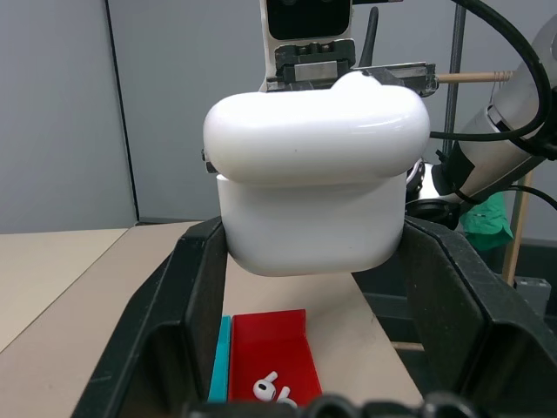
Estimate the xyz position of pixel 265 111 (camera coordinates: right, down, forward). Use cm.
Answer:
(-0.3, -2.1, 7.3)

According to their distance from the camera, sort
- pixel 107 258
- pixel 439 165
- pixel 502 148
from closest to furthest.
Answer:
pixel 502 148 → pixel 439 165 → pixel 107 258

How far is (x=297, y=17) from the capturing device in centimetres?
15.7

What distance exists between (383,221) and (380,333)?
11.97 inches

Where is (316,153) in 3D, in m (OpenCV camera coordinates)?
(0.008, -0.012, 0.072)

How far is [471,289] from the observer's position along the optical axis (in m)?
0.062

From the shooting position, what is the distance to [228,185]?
0.086 meters

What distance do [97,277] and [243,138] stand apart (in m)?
0.539

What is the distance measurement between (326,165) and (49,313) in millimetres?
485

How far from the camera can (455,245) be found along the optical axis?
0.243 ft

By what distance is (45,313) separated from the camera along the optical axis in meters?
0.431

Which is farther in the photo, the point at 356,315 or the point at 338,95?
the point at 356,315

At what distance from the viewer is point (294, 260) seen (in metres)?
0.093

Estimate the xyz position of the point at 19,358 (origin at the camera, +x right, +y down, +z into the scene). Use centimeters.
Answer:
(-26.5, 15.1, 34.7)

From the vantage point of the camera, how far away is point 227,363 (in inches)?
11.62

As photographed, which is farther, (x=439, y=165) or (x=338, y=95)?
(x=439, y=165)

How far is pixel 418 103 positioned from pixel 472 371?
0.054 meters

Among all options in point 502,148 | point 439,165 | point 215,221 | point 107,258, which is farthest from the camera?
point 107,258

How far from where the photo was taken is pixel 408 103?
7.2cm

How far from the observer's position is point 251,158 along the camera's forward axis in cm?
7.3

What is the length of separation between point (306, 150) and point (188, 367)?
0.049 m

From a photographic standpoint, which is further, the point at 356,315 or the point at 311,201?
the point at 356,315

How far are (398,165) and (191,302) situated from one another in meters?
0.051
